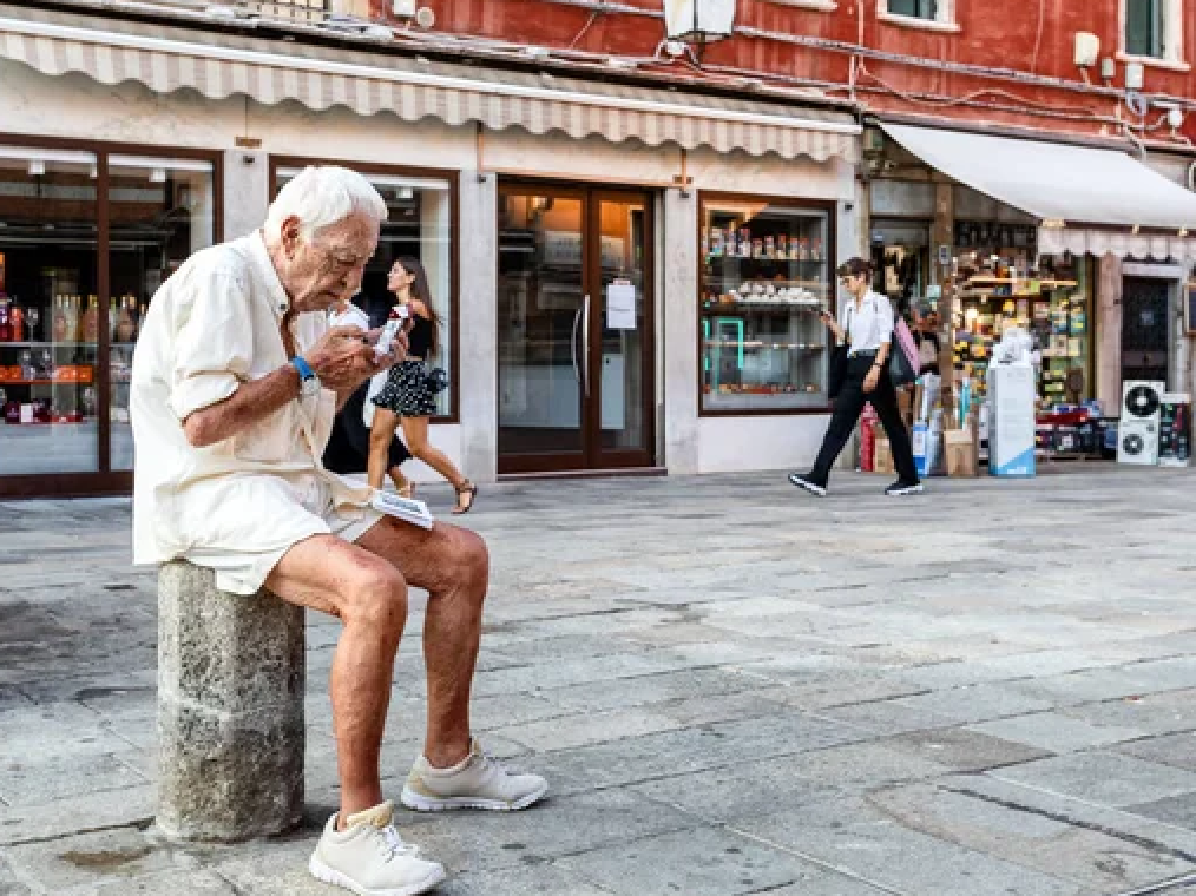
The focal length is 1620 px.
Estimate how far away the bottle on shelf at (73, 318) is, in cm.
1260.9
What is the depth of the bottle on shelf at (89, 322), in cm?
1265.6
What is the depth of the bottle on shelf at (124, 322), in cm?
1284.4
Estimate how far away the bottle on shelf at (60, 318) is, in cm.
1255.5
